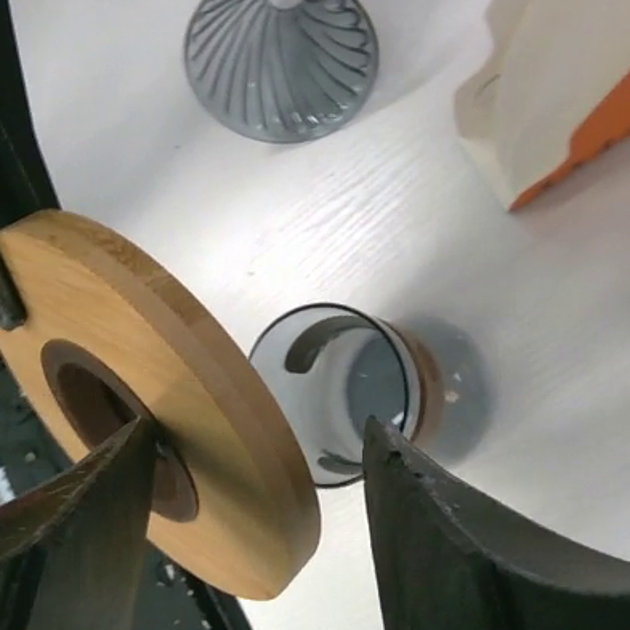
In gripper-forward terms, how far away is the grey ribbed dripper from the tips?
0.325 m
Compute the lateral displacement of the grey ribbed dripper from the center of the fingertips.
0.008 m right
